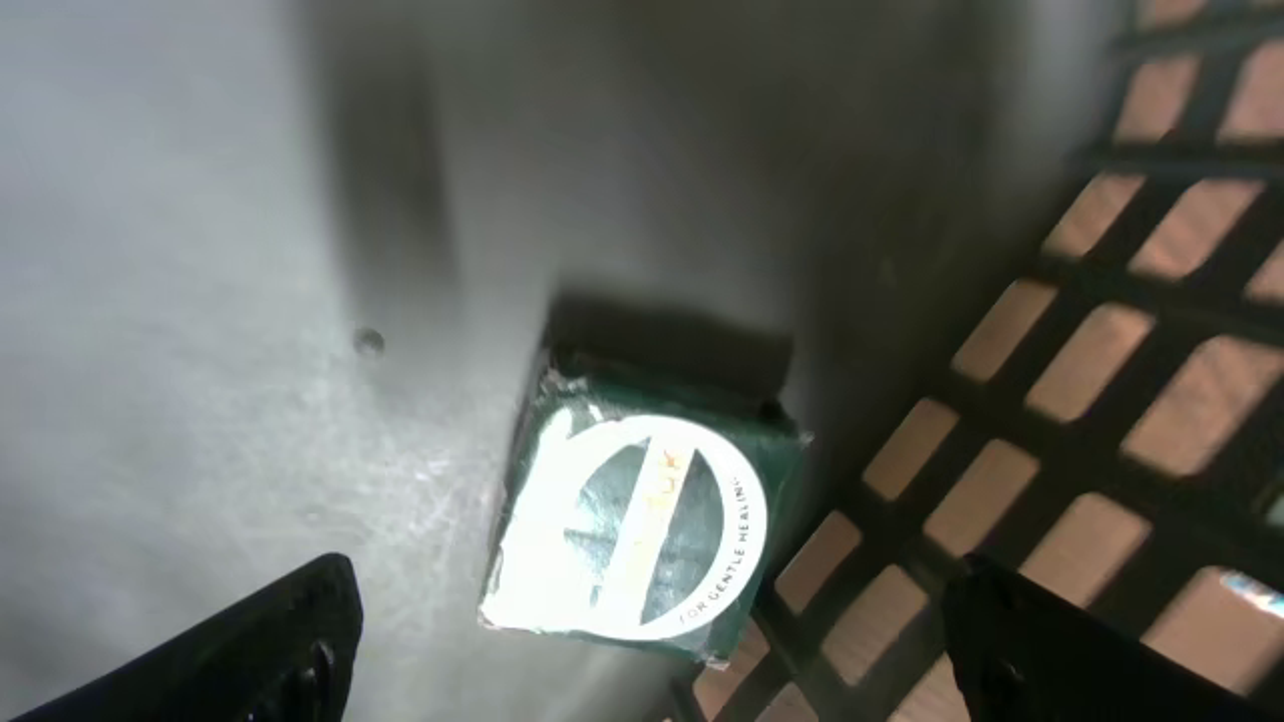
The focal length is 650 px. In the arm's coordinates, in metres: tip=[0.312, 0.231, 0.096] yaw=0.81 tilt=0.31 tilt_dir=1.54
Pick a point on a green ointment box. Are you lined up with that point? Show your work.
Green ointment box: at (657, 460)
Spot straight below the gripper: (588, 459)
Gap right in the image ≈ 0.016 m
Gap up in the image ≈ 0.000 m
Image right, in the arm's axes = (cos(yaw), sin(yaw)) = (cos(0.81), sin(0.81)) = (0.689, 0.724)
Image up, in the arm's axes = (-sin(yaw), cos(yaw)) = (-0.724, 0.689)
Move = gap right × image right + gap up × image up = 0.016 × (0.689, 0.724) + 0.000 × (-0.724, 0.689) = (0.011, 0.012) m
New position = tip + move = (0.312, 0.231) + (0.011, 0.012) = (0.323, 0.243) m
Distance to move = √(0.011² + 0.012²) = 0.016 m
Lined up (within 0.02 m)? 0.016 < 0.02, so yes
